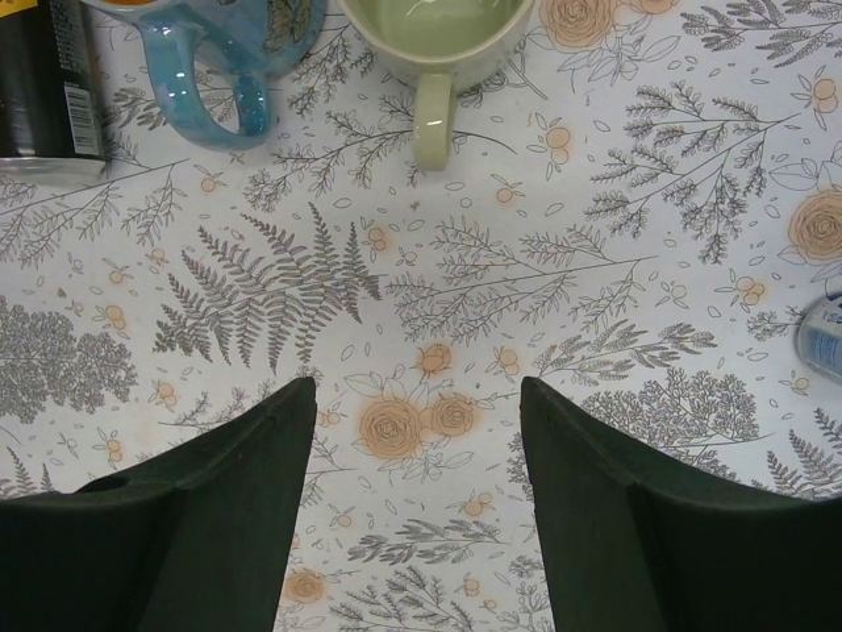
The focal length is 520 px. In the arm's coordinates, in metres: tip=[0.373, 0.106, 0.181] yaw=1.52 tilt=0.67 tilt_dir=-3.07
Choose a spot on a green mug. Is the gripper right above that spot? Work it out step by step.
Green mug: pixel (433, 33)
Where the gripper would land: (448, 297)
Offset right in the image ~ -0.008 m
Offset up in the image ~ 0.146 m
Image right, in the arm's axes = (cos(yaw), sin(yaw)) = (cos(1.52), sin(1.52)) = (0.051, 0.999)
Image up, in the arm's axes = (-sin(yaw), cos(yaw)) = (-0.999, 0.051)
Move = offset right * image right + offset up * image up = -0.008 * (0.051, 0.999) + 0.146 * (-0.999, 0.051) = (-0.146, -0.001) m
New position = tip + move = (0.373, 0.106) + (-0.146, -0.001) = (0.227, 0.105) m
Length of the move = sqrt((-0.146)**2 + (-0.001)**2) = 0.146 m
Lined up (within 0.02 m)? 0.146 >= 0.02, so no
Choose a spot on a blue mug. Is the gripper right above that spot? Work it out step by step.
Blue mug: pixel (217, 53)
Where the gripper would land: (448, 297)
Offset right in the image ~ -0.100 m
Offset up in the image ~ 0.121 m
Image right, in the arm's axes = (cos(yaw), sin(yaw)) = (cos(1.52), sin(1.52)) = (0.051, 0.999)
Image up, in the arm's axes = (-sin(yaw), cos(yaw)) = (-0.999, 0.051)
Move = offset right * image right + offset up * image up = -0.100 * (0.051, 0.999) + 0.121 * (-0.999, 0.051) = (-0.126, -0.094) m
New position = tip + move = (0.373, 0.106) + (-0.126, -0.094) = (0.247, 0.012) m
Length of the move = sqrt((-0.126)**2 + (-0.094)**2) = 0.157 m
Lined up (within 0.02 m)? 0.157 >= 0.02, so no
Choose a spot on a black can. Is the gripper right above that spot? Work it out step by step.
Black can: pixel (53, 79)
Where the gripper would land: (448, 297)
Offset right in the image ~ -0.200 m
Offset up in the image ~ 0.118 m
Image right, in the arm's axes = (cos(yaw), sin(yaw)) = (cos(1.52), sin(1.52)) = (0.051, 0.999)
Image up, in the arm's axes = (-sin(yaw), cos(yaw)) = (-0.999, 0.051)
Move = offset right * image right + offset up * image up = -0.200 * (0.051, 0.999) + 0.118 * (-0.999, 0.051) = (-0.128, -0.194) m
New position = tip + move = (0.373, 0.106) + (-0.128, -0.194) = (0.245, -0.088) m
Length of the move = sqrt((-0.128)**2 + (-0.194)**2) = 0.232 m
Lined up (within 0.02 m)? 0.232 >= 0.02, so no
